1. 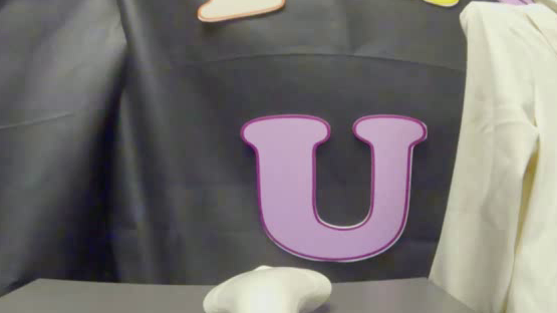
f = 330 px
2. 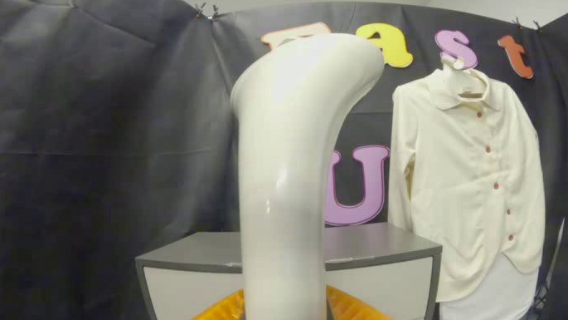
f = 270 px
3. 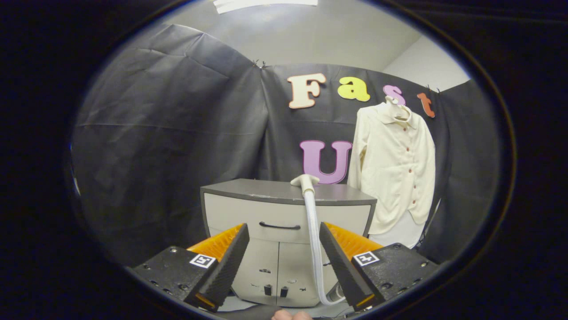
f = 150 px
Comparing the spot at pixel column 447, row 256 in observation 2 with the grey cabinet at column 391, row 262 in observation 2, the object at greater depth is the spot at pixel column 447, row 256 in observation 2.
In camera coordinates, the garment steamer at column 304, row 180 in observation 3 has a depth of 16.6 in.
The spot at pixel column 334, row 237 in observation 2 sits 20.6 in from the camera.
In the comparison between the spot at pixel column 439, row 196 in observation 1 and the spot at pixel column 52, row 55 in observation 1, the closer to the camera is the spot at pixel column 52, row 55 in observation 1.
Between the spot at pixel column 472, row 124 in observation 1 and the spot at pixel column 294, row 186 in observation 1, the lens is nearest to the spot at pixel column 472, row 124 in observation 1.
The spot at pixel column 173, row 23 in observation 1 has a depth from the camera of 23.2 in.
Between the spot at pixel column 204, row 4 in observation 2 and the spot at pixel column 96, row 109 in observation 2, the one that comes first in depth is the spot at pixel column 96, row 109 in observation 2.
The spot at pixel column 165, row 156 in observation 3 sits 14.8 in from the camera.
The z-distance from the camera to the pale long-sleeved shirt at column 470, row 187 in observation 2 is 19.7 in.
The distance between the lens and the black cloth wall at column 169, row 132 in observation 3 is 14.7 in.
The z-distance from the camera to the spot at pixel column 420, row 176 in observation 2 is 20.6 in.
